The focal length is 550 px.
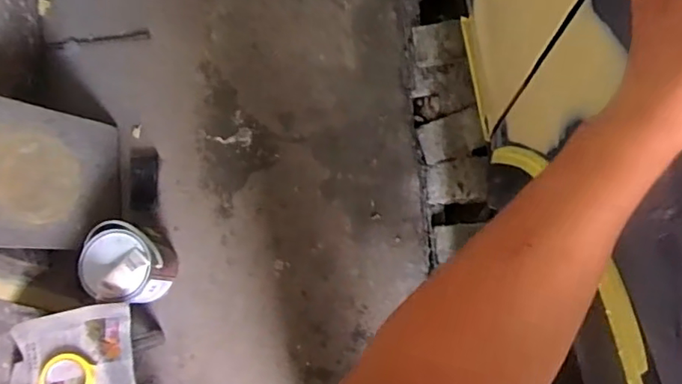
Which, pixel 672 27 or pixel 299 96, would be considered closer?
pixel 672 27

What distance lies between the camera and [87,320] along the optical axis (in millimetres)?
1114

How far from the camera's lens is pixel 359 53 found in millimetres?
1482

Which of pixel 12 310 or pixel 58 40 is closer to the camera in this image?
pixel 12 310

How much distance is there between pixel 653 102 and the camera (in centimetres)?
30.1

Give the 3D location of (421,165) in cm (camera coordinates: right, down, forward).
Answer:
(21.2, -6.9, 144.7)

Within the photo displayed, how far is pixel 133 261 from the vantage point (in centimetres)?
122.0

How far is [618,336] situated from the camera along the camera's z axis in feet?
1.471

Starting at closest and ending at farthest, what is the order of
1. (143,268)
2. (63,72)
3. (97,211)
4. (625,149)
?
(625,149), (143,268), (97,211), (63,72)

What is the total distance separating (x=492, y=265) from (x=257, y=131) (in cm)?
118.6

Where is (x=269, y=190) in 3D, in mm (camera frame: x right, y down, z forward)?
(-180, -4, 1415)

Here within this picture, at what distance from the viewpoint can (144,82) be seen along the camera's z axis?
161.1 cm

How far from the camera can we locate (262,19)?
1.557 metres

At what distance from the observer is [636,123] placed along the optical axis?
304mm

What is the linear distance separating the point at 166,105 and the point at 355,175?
0.557 metres

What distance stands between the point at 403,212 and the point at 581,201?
1.093 metres

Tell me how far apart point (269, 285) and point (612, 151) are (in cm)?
116.0

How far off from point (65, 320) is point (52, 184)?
34.9 centimetres

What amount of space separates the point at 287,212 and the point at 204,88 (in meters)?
0.411

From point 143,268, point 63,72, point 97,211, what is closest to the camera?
point 143,268

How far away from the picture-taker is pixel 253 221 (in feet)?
4.630

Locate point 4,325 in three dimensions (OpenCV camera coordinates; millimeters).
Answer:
(-723, 287, 1218)

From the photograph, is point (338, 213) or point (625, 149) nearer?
point (625, 149)
